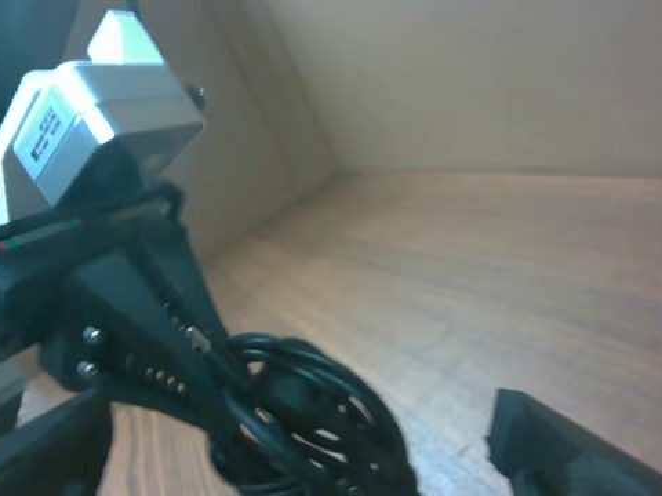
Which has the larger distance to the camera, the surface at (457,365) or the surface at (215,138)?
the surface at (215,138)

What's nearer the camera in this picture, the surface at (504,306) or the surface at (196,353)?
the surface at (196,353)

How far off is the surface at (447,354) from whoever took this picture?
0.412 m

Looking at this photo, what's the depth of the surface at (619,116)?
0.499 m

